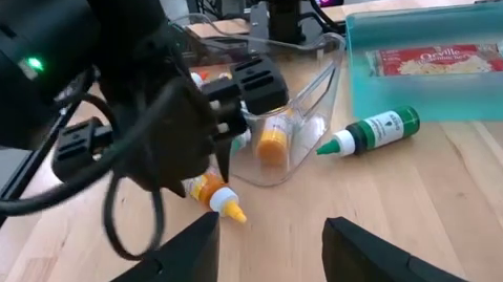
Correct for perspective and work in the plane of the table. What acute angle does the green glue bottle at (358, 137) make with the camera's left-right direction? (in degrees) 18 degrees.
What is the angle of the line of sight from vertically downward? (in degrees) 50 degrees.
